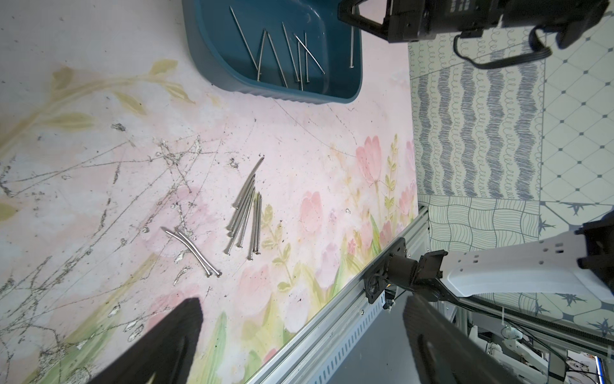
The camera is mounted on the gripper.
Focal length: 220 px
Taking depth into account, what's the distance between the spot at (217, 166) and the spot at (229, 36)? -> ~14.5 cm.
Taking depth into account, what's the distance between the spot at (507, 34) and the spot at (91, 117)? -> ~79.6 cm.
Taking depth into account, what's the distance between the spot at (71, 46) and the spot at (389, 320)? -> ~71.1 cm.
